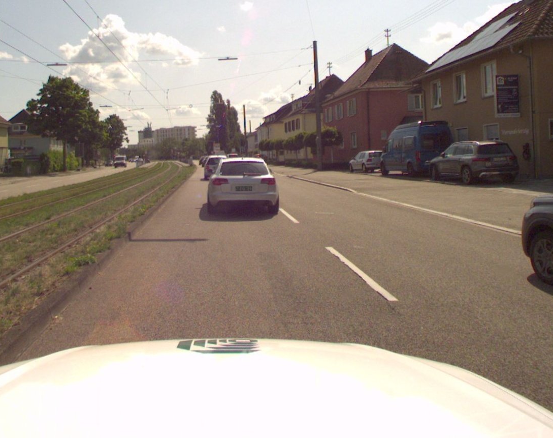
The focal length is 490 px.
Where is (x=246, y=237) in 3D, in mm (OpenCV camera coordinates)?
(-605, 319, 9219)

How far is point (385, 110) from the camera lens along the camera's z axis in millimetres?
42440

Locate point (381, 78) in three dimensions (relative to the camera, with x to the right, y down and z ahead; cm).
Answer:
(874, -1190, 4250)

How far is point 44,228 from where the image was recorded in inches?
391

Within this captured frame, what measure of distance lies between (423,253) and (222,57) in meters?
35.3

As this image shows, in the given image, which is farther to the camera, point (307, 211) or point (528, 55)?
point (528, 55)

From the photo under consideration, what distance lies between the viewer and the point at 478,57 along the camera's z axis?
2476cm

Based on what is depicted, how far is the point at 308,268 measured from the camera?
6817mm

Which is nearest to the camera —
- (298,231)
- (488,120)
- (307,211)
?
(298,231)

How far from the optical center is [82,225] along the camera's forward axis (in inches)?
414

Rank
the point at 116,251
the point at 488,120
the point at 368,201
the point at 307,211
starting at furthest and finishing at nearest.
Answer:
the point at 488,120 > the point at 368,201 > the point at 307,211 > the point at 116,251

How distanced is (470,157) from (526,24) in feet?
22.4

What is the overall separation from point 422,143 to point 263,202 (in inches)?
613

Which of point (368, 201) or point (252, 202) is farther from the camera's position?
point (368, 201)

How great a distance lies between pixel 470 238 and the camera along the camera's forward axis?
9.36 meters

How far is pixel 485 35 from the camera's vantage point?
83.4 ft

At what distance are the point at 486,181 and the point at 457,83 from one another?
8.52 metres

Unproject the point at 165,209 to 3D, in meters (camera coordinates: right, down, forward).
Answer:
(-3.22, -0.27, 13.81)

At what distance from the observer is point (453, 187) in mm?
19119

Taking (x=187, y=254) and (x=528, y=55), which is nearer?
(x=187, y=254)

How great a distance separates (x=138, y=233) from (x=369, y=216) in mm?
5668

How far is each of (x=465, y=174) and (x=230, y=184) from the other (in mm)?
12604

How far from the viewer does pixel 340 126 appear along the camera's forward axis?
4836 cm
